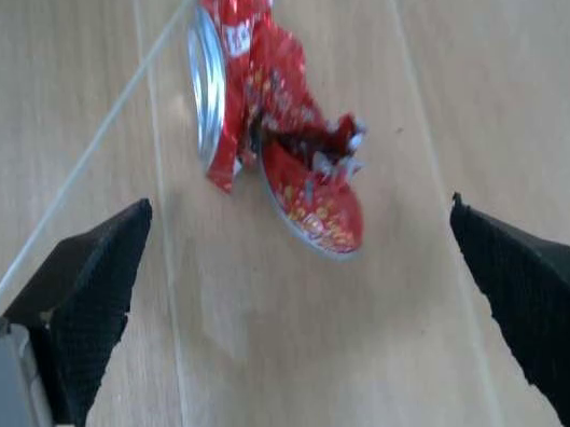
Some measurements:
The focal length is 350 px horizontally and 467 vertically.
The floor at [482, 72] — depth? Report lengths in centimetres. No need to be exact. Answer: around 22 cm
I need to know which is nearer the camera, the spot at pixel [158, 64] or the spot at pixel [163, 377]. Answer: the spot at pixel [163, 377]
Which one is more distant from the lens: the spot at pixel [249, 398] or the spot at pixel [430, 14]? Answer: the spot at pixel [430, 14]
